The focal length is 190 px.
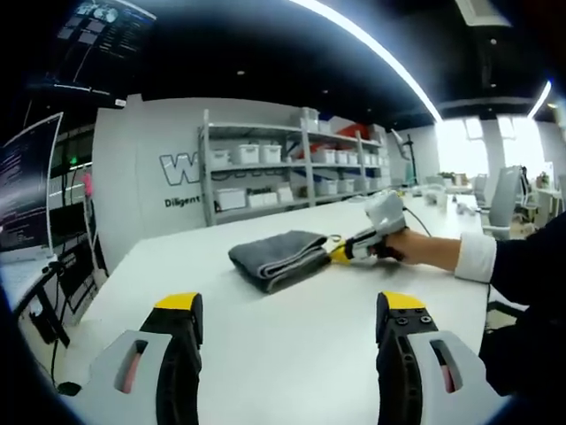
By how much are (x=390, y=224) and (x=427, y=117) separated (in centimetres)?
599.9

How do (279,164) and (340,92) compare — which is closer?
(279,164)

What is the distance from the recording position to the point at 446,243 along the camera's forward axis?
0.240 meters

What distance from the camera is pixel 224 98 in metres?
2.596

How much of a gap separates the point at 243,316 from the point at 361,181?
4.025 m

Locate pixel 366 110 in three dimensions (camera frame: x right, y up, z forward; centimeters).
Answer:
(198.2, 250.7, 383.7)

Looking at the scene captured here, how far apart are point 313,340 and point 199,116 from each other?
121.17 inches

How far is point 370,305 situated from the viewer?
0.756ft

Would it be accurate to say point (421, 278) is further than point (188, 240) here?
No

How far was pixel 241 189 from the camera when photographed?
2.517 meters

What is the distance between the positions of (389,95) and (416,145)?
98.00 inches

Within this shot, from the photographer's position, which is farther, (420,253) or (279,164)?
(279,164)

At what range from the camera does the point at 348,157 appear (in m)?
3.469

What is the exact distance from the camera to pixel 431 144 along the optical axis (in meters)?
4.142

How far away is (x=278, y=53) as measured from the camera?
73.75 inches

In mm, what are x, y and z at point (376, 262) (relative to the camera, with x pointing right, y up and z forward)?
(197, -110, 367)

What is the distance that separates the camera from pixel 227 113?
2.656 m
